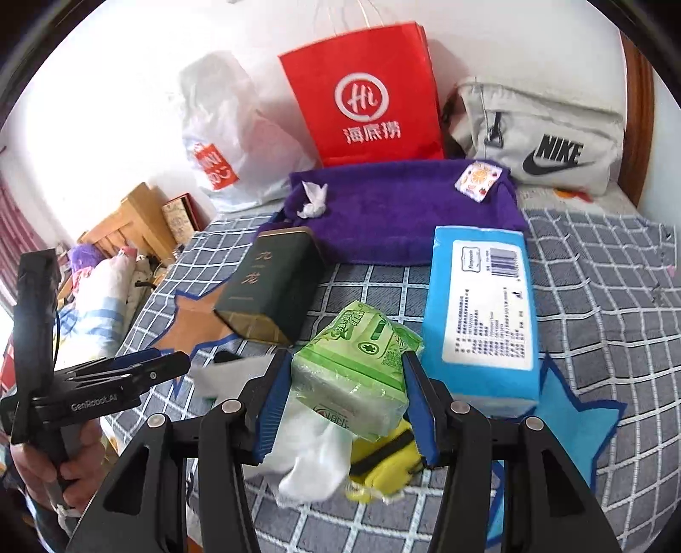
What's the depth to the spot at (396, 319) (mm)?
252 mm
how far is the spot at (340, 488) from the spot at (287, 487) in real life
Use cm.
3.6 cm
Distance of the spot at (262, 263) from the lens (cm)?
26.4 cm
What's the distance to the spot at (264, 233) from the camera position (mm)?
307 mm
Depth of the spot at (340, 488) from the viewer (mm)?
141 mm
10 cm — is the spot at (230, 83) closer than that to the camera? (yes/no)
no
